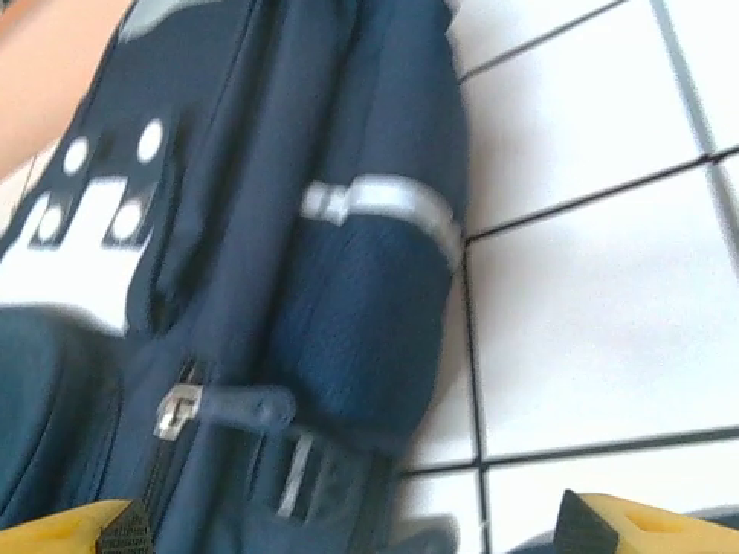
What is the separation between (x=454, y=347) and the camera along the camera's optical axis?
25.5 cm

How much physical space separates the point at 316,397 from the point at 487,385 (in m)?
0.077

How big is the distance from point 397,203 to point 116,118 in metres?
0.150

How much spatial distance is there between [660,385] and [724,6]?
0.161 meters

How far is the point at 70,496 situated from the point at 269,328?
0.282 feet

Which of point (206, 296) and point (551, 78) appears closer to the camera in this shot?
point (206, 296)

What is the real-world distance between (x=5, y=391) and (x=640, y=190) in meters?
0.255

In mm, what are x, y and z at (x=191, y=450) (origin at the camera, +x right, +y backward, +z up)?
(-58, -191, -57)

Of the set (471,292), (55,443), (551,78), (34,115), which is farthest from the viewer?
(34,115)

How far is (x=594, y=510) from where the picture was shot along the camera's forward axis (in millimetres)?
81

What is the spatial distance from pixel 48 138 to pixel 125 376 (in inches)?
22.37

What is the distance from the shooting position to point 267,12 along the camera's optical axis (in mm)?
238

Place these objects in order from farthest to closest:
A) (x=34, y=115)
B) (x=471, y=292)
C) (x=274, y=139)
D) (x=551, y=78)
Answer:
(x=34, y=115) > (x=551, y=78) > (x=471, y=292) > (x=274, y=139)

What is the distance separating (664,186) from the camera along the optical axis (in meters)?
0.235

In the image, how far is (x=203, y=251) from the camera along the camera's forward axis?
8.39 inches

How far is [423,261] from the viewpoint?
0.211 meters

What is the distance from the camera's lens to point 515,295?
0.818 ft

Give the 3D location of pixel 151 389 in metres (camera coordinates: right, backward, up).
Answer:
(-0.074, -0.200, -0.039)

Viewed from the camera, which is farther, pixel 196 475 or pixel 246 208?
pixel 246 208

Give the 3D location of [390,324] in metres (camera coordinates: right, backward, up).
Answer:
(0.007, -0.203, -0.016)

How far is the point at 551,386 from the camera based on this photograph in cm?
22.4

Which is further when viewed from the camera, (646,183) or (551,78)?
(551,78)

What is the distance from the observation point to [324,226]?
0.218 meters
